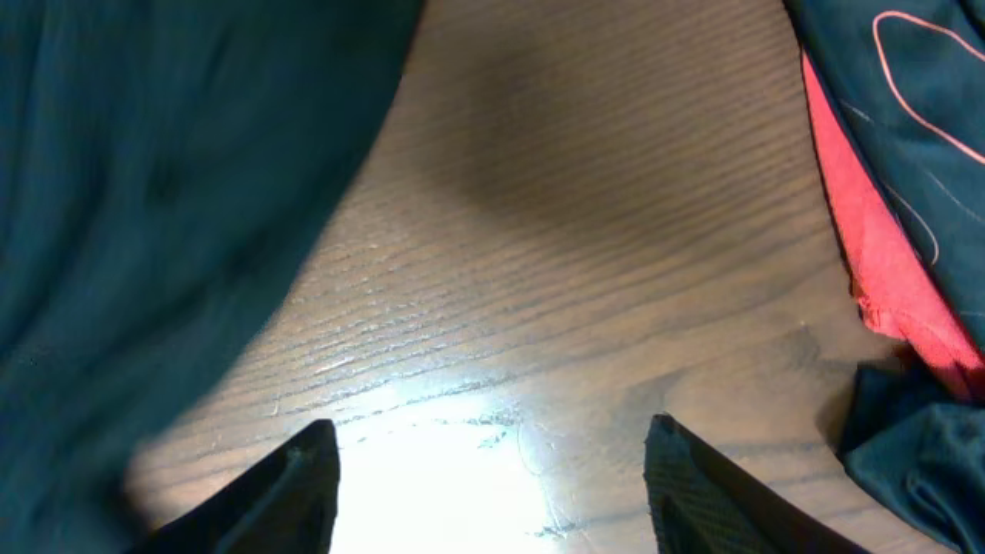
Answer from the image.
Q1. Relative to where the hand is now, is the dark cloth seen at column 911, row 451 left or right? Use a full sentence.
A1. In this image, the dark cloth seen at column 911, row 451 sits on the gripper's right.

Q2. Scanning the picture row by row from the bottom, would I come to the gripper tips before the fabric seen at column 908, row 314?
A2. Yes.

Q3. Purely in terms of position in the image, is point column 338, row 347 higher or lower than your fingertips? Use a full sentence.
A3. Point column 338, row 347 is higher in the image.

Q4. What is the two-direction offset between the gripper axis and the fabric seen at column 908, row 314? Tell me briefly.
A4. It's 164 millimetres right and 24 millimetres down.

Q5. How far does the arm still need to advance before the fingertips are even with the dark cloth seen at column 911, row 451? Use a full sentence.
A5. The axial distance from the jaws to the dark cloth seen at column 911, row 451 is 78 millimetres.

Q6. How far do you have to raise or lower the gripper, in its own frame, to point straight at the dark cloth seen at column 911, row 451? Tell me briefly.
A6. Go 73 millimetres down.

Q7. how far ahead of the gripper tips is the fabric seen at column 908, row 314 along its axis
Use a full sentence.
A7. The remaining forward travel before the fingers are even with the fabric seen at column 908, row 314 is 99 millimetres.

